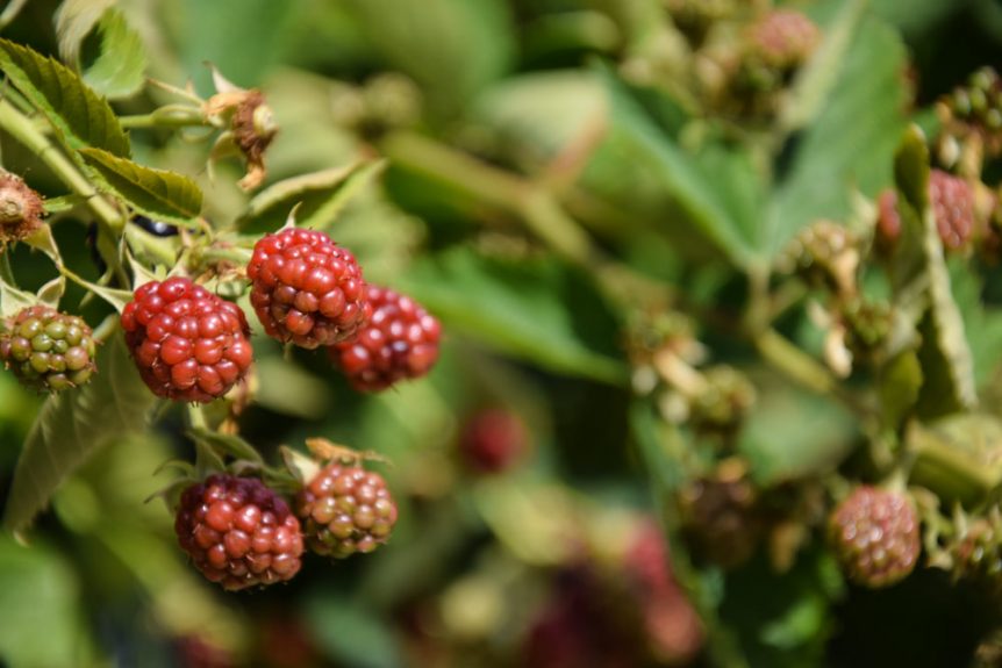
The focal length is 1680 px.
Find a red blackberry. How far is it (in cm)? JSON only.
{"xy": [186, 340], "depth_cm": 22.5}
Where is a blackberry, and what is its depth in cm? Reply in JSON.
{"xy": [307, 288], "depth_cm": 22.8}
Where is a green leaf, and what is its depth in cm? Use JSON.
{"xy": [845, 139], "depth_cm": 35.1}
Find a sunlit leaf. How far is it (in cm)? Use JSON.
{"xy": [148, 187], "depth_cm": 23.9}
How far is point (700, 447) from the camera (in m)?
0.351
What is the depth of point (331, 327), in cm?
23.4
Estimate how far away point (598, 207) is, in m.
0.417
